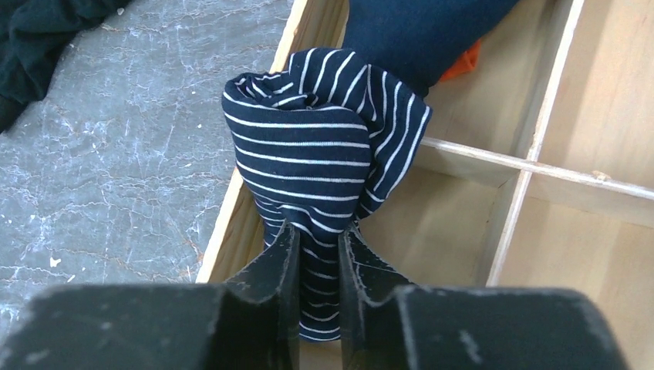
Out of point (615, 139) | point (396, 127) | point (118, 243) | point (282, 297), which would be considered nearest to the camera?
point (282, 297)

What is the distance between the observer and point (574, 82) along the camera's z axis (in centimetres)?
15.5

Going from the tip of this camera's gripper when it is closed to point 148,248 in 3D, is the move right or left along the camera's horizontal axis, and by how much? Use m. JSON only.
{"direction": "left", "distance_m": 0.117}

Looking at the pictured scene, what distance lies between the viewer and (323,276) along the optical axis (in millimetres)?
124

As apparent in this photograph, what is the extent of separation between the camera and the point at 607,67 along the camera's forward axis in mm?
152

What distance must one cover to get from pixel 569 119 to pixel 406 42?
8.9 centimetres

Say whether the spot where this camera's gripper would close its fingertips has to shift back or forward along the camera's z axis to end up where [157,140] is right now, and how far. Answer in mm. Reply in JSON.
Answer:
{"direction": "forward", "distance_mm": 84}

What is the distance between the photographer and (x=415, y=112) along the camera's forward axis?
4.53 inches

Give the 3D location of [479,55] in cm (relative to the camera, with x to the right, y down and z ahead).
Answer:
(7.9, -6.7, 17.0)

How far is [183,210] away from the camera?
0.713 ft

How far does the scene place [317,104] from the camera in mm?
121

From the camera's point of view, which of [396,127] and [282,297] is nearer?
[282,297]

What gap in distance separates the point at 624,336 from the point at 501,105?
111 millimetres

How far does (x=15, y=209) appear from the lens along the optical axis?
26.9cm

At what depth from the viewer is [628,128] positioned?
14.6cm

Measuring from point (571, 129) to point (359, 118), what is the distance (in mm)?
110

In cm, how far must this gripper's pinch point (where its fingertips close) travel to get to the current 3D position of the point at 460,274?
7.1

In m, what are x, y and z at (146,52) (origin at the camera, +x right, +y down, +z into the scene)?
(-0.135, -0.101, 0.250)

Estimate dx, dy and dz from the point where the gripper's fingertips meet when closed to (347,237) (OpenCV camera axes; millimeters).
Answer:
(9, 1, -35)

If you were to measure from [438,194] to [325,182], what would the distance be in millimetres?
76

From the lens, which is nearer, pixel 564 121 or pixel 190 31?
pixel 564 121

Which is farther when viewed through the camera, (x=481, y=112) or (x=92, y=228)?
(x=92, y=228)

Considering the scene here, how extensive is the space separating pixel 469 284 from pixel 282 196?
99mm

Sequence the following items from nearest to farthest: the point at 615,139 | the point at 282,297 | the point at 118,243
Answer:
the point at 282,297, the point at 615,139, the point at 118,243

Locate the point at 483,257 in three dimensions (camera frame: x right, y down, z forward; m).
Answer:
(0.067, 0.030, 0.140)

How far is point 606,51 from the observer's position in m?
0.15

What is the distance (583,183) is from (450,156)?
0.04 meters
